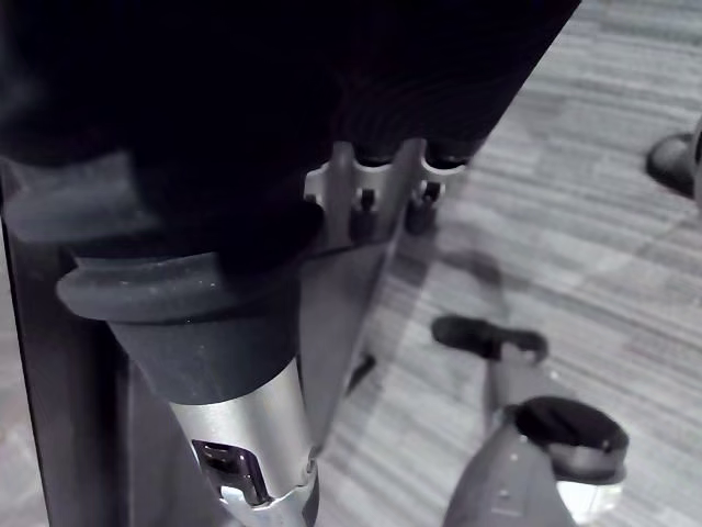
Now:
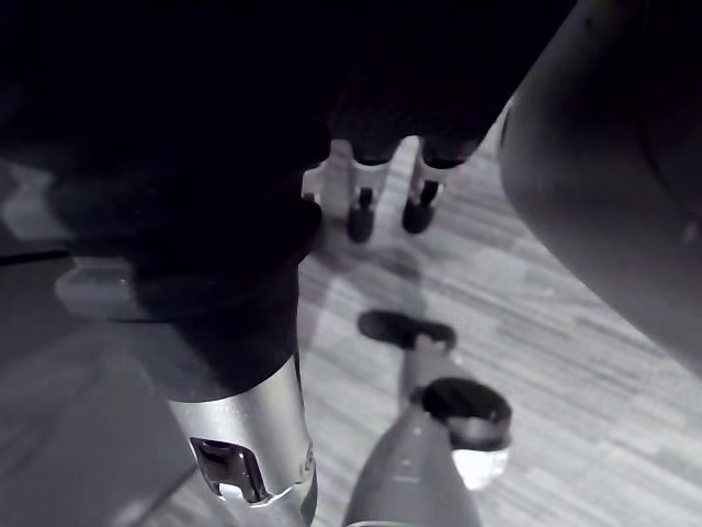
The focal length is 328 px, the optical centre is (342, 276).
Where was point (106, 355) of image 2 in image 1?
hidden
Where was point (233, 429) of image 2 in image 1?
on the gripper
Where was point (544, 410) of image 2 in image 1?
[683, 442]
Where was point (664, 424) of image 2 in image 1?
out of view
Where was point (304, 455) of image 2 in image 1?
on the gripper
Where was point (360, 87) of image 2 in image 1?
on the gripper
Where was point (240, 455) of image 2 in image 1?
on the gripper
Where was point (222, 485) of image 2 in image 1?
on the gripper
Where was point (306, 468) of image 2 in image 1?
on the gripper
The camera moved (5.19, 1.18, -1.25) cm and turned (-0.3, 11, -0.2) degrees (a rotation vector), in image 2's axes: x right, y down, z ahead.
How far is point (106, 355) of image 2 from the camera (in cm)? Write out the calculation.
Match in image 1: hidden, so can't triangulate
Estimated depth ≈ 23.2 cm
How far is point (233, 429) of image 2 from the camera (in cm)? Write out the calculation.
Match in image 1: it moves with the camera, so can't triangulate
Estimated depth ≈ 7.1 cm
